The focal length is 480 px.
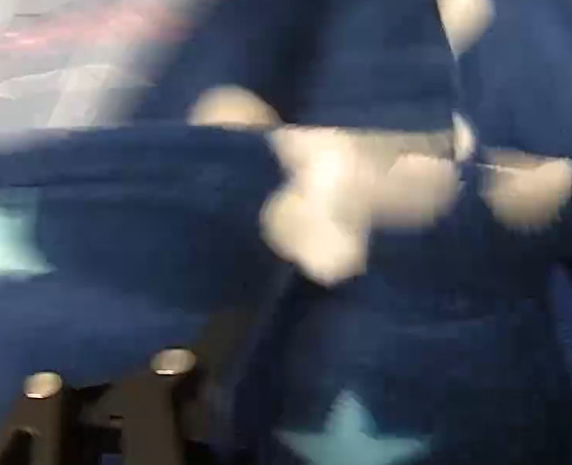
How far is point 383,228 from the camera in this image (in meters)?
0.11

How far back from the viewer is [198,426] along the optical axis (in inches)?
2.84

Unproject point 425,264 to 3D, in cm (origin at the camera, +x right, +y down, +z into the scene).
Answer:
(3.2, 0.8, 10.8)

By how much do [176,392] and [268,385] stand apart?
23 millimetres

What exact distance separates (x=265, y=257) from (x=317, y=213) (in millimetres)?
17

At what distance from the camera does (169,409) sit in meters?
0.07

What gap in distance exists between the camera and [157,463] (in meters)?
0.06

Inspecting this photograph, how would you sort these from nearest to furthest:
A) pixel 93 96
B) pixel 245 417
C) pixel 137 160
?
pixel 245 417, pixel 137 160, pixel 93 96

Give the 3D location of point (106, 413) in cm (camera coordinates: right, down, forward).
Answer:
(-3.3, 3.2, 7.7)

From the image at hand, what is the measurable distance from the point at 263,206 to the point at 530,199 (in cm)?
6.5

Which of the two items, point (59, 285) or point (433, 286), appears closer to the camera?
point (433, 286)

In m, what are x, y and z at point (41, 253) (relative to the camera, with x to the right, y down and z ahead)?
(-0.083, 0.010, 0.146)

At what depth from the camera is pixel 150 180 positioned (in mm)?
130

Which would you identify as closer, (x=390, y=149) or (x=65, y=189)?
(x=390, y=149)

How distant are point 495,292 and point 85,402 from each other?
0.09 m

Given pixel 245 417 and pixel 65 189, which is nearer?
pixel 245 417

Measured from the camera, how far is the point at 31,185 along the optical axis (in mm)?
147

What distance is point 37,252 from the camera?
0.15 m

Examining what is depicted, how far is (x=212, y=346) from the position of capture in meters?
0.09

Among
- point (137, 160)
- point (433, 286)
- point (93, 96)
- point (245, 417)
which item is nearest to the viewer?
point (245, 417)

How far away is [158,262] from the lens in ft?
0.42

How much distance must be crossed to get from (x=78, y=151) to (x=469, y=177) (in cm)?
11.4

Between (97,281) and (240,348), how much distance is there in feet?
0.23
